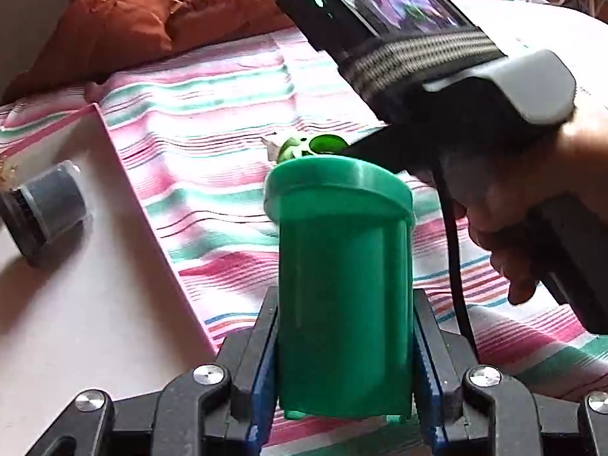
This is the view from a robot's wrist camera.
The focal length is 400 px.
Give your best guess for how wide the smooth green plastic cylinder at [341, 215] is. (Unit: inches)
1.3 inches

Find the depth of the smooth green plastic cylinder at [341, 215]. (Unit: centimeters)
9.6 centimeters

